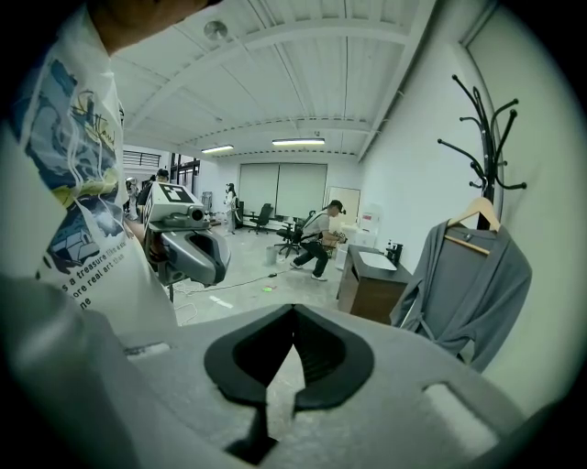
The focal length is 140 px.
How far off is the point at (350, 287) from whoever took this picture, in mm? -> 1088 millimeters
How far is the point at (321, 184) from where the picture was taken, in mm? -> 4130 millimeters
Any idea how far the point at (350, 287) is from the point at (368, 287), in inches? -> 10.3 inches
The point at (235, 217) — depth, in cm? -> 441.4 centimeters
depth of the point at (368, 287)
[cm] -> 84.4 centimeters
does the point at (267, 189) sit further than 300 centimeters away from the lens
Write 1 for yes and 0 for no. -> 1
